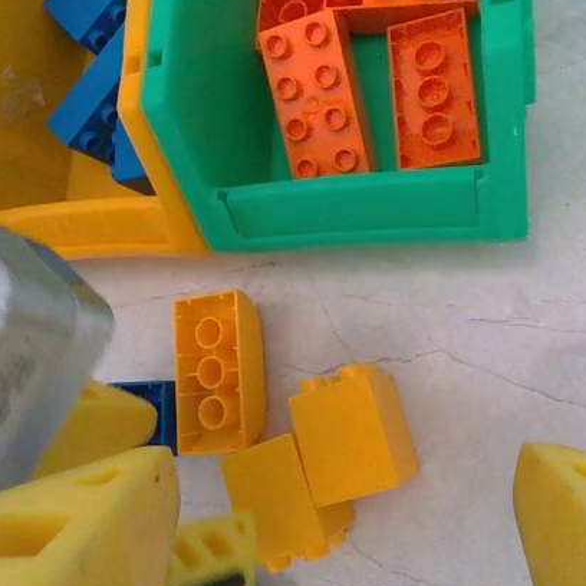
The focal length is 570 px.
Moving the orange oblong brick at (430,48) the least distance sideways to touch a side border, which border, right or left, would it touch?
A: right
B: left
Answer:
A
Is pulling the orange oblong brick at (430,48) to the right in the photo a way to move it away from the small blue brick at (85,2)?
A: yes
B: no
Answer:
A
